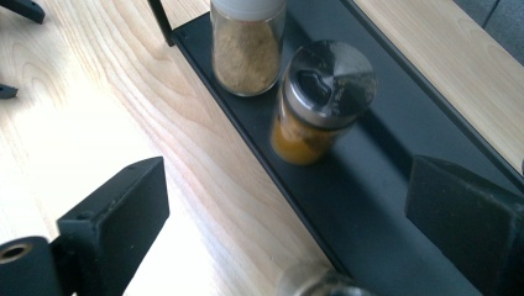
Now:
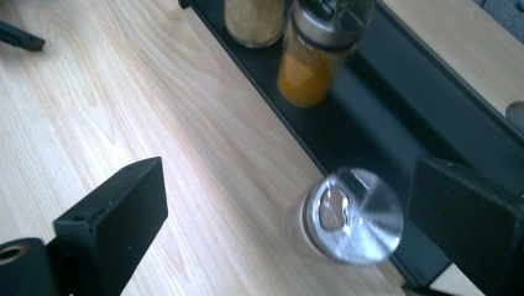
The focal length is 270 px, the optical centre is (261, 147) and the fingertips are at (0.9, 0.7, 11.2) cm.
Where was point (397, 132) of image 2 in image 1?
[401, 192]
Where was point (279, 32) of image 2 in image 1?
[274, 80]
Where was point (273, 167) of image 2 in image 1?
[265, 231]
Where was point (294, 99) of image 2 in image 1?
[289, 157]
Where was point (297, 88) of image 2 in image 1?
[291, 149]
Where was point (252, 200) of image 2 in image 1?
[241, 269]
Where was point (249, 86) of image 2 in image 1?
[240, 140]
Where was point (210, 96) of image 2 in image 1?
[198, 149]
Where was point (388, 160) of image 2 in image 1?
[390, 226]
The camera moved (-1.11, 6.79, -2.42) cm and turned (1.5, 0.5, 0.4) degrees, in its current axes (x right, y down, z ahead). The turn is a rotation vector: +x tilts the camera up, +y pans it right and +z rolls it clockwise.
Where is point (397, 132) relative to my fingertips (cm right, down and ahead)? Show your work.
In image 1: (401, 192)
Lens distortion: small
Corrected for the turn = (401, 192) rotated by (-1.5, -0.5, -0.4) degrees = (399, 198)
Disparity in y = 198 - 132 = 66 px
Pixels from centre = 198 - 147 = 51 px
Depth = (focal length · move down - pixels from centre · move ahead) / disparity = (270 · 6.79 - 51 · (-2.42)) / 66 = (1833.3 - (-123.42)) / 66 = 1956.72 / 66 = 29.6 cm
Right of the camera ≈ 15.1 cm
Down from the camera ≈ -1.7 cm
Offset = (right, down, depth) - fingertips = (15.1, -1.7, 29.6) - (0.9, 0.7, 11.2) = (14.2, -2.4, 18.4) cm
Between the fingers? no
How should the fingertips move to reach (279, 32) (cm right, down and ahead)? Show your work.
In image 1: (274, 80)
Lens distortion: small
Corrected for the turn = (274, 80) rotated by (-1.5, -0.5, -0.4) degrees = (271, 87)
Disparity in y = 87 - 32 = 55 px
Pixels from centre = 87 - 147 = -60 px
Depth = (focal length · move down - pixels from centre · move ahead) / disparity = (270 · 6.79 - (-60) · (-2.42)) / 55 = (1833.3 - 145.2) / 55 = 1688.1 / 55 = 30.7 cm
Right of the camera = (x - centre x) · depth / focal length = (279 - 261) · 30.7 / 270 = 2.0 cm
Down from the camera = (y - centre y) · depth / focal length = (32 - 147) · 30.7 / 270 = -13.1 cm
Offset = (right, down, depth) - fingertips = (2.0, -13.1, 30.7) - (0.9, 0.7, 11.2) = (1.1, -13.8, 19.5) cm
Between the fingers? no
